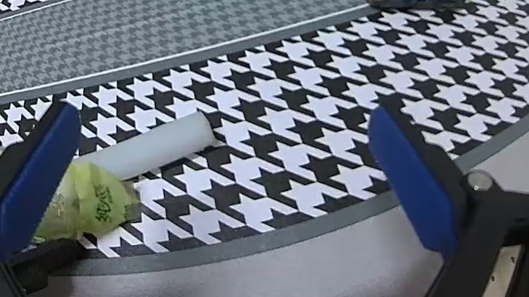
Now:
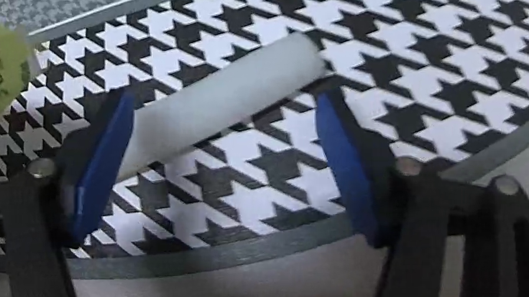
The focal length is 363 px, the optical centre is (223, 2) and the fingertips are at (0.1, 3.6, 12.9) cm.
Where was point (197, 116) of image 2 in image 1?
[120, 164]
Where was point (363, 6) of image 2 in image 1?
[258, 96]
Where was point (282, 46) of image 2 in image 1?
[186, 122]
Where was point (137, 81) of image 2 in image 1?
[85, 137]
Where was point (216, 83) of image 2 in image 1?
[136, 143]
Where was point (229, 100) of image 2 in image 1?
[144, 156]
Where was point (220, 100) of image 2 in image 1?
[137, 155]
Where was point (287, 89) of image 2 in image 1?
[186, 152]
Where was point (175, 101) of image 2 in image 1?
[107, 152]
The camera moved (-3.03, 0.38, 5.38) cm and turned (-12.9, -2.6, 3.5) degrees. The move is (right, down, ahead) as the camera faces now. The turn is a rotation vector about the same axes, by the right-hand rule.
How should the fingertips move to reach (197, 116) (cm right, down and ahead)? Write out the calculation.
Same point in image 1: (120, 164)
Lens distortion: too large to triangulate
Depth by eye ~ 12.7 cm
Right of the camera = (x - centre x) * depth / focal length = (197 - 223) * 12.7 / 363 = -0.9 cm
Down from the camera = (y - centre y) * depth / focal length = (116 - 2) * 12.7 / 363 = 4.0 cm
Offset = (right, down, depth) - fingertips = (-0.9, 4.0, 12.7) - (0.1, 3.6, 12.9) = (-1.0, 0.4, -0.2) cm
Between the fingers? yes
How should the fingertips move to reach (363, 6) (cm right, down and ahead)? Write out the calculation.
Same point in image 1: (258, 96)
Lens distortion: small
With the camera's turn undone = (258, 96) rotated by (12.9, 2.6, -3.5) degrees = (276, 10)
Parallax in x = 276 - 363 = -87 px
Pixels from centre = 276 - 223 = 53 px
Depth = (focal length * move right - pixels from centre * move ahead) / parallax = (363 * (-3.03) - 53 * 5.38) / (-87) = (-1099.89 - 285.14) / (-87) = -1385.03 / (-87) = 15.9 cm
Right of the camera ~ 6.5 cm
Down from the camera ~ 0.2 cm
Offset = (right, down, depth) - fingertips = (6.5, 0.2, 15.9) - (0.1, 3.6, 12.9) = (6.4, -3.4, 3.0) cm
Between the fingers? no
